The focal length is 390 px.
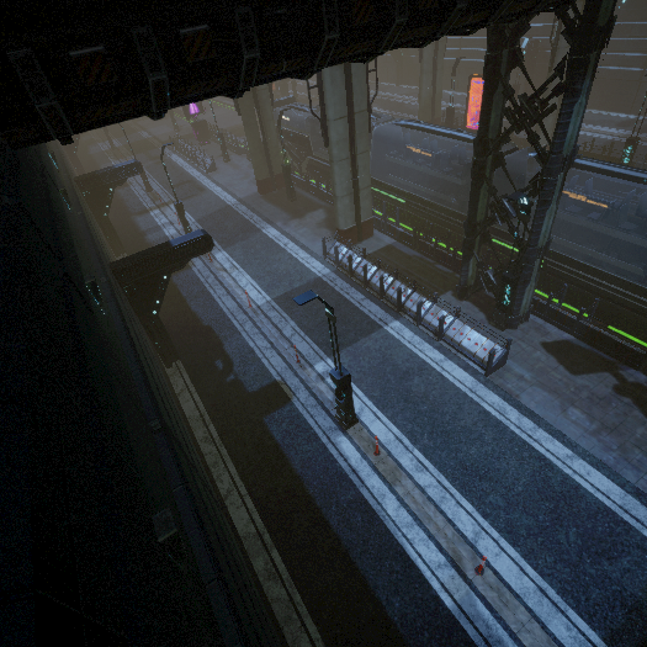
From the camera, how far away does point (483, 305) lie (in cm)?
1706

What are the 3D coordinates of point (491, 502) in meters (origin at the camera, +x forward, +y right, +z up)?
(10.88, 4.60, -4.93)

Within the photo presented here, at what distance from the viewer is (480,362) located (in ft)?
47.4

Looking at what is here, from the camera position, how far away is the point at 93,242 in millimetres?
12836

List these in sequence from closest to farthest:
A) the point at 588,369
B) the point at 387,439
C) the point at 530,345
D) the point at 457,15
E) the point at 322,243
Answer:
the point at 457,15 → the point at 387,439 → the point at 588,369 → the point at 530,345 → the point at 322,243

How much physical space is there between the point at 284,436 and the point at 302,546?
11.6ft

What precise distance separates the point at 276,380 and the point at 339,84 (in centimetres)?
1279

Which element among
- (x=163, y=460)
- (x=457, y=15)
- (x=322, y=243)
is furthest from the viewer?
(x=322, y=243)

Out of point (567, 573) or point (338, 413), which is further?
point (338, 413)

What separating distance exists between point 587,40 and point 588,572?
12686 mm

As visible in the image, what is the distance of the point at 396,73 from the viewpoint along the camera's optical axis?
49.5 meters

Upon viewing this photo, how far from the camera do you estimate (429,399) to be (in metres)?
13.7

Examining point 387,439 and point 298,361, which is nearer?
point 387,439

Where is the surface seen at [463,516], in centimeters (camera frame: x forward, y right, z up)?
(1067, 379, -524)

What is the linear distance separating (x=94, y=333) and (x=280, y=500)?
8798 millimetres

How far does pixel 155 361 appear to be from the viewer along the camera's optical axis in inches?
489

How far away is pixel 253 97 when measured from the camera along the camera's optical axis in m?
25.4

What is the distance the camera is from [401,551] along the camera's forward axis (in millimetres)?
10209

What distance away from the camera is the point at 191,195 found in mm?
31082

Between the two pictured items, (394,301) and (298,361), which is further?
(394,301)

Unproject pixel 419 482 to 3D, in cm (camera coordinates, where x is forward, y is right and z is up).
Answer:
(1156, 281, -467)

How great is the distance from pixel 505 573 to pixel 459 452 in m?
3.28

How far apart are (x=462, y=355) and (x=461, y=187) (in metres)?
10.6
